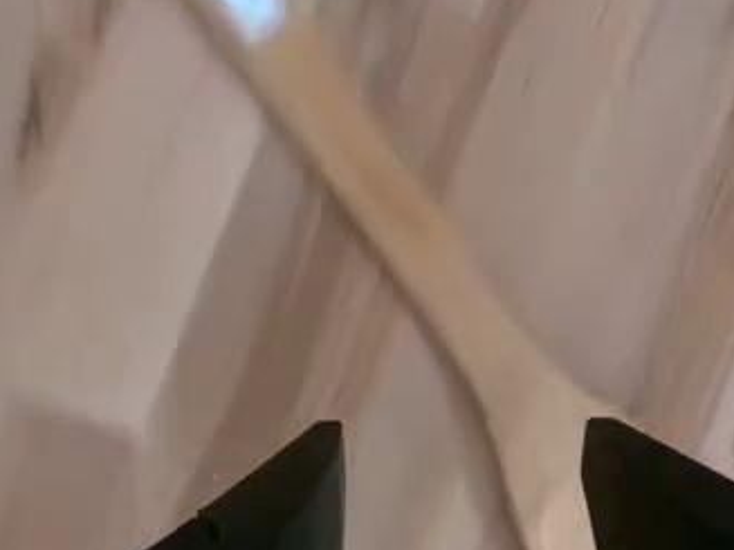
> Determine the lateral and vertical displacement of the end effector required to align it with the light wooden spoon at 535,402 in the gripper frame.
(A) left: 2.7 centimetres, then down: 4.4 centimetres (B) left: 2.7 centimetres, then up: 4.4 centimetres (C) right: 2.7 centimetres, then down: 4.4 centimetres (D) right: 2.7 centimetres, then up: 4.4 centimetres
C
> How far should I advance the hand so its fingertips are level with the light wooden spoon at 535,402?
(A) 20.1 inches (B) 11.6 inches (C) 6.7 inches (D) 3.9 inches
D
